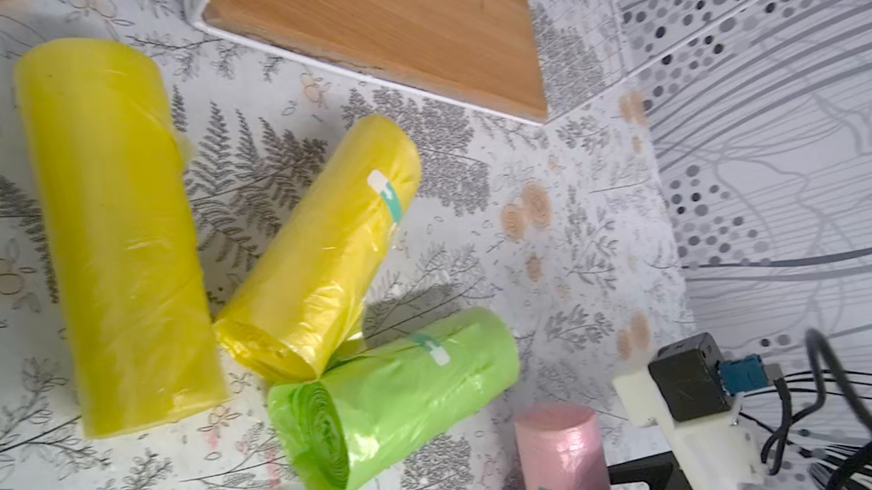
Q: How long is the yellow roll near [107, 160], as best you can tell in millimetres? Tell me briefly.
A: Around 130mm long.
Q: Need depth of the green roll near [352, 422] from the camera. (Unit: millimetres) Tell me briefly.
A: The green roll near [352, 422] sits about 205mm away.
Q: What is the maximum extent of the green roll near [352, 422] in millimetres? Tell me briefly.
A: Roughly 140mm at its longest.
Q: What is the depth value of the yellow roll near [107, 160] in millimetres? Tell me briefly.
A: Its depth is about 168mm.
